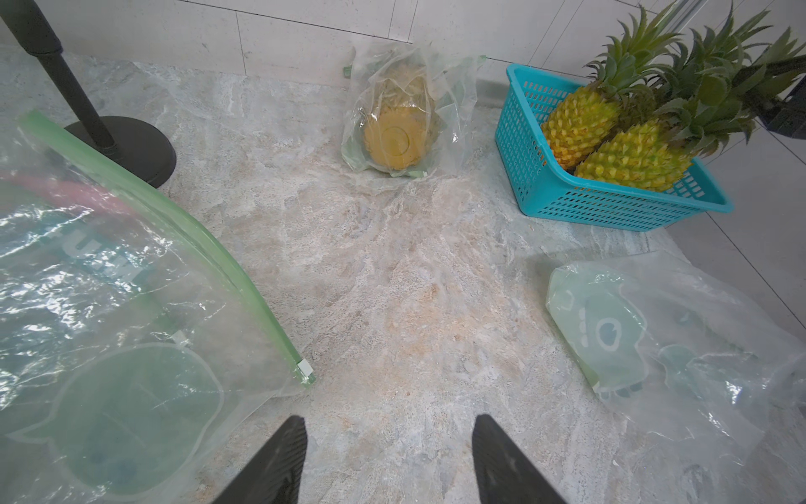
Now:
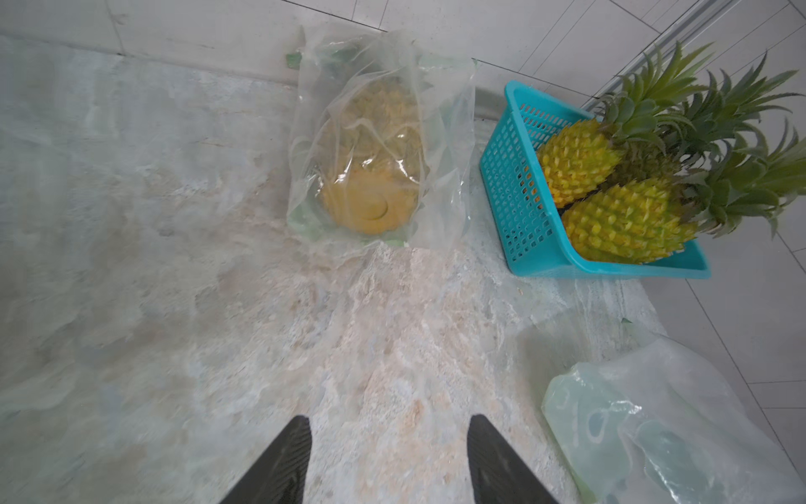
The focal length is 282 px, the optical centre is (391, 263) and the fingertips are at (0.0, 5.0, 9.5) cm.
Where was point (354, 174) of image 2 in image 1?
[384, 114]
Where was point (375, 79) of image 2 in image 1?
[400, 59]
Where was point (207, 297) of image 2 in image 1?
[291, 201]
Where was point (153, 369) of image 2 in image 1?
[260, 233]
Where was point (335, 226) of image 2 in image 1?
[374, 164]
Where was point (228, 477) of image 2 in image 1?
[302, 296]
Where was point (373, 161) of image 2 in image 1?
[396, 101]
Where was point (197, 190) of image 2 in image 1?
[286, 144]
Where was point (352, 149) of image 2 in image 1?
[381, 93]
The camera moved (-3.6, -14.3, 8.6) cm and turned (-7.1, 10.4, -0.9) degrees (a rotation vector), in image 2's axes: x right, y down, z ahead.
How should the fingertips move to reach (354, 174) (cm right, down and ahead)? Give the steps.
In image 1: (384, 114)
Lens distortion: small, but non-square pixels can throw off triangulation
Estimated depth ≈ 21.4 cm
Right of the camera ≈ -2.8 cm
Down from the camera ≈ -6.3 cm
Offset = (right, down, depth) − fingertips = (-2.8, -6.3, 21.4) − (0.0, 5.0, 9.5) = (-2.8, -11.3, 11.9) cm
Would the fingertips close on that exact spot? no
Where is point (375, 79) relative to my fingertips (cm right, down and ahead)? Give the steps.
In image 1: (400, 59)
Lens distortion: small, but non-square pixels can throw off triangulation
Estimated depth ≈ 23.9 cm
Right of the camera ≈ -1.3 cm
Down from the camera ≈ -14.6 cm
Offset = (right, down, depth) − fingertips = (-1.3, -14.6, 23.9) − (0.0, 5.0, 9.5) = (-1.3, -19.6, 14.4) cm
Would the fingertips close on that exact spot? no
